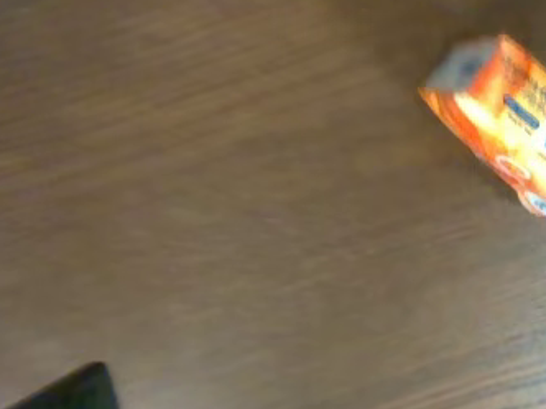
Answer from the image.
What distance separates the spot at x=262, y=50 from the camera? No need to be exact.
Approx. 8 inches
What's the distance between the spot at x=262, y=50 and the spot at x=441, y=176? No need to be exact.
Approx. 3 inches
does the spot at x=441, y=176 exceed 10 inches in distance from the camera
No
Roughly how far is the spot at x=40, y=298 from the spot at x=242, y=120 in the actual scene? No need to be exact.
Approx. 4 inches
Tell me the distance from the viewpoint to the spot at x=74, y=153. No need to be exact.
Approx. 8 inches
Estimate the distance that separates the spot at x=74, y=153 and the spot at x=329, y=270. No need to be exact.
Approx. 4 inches
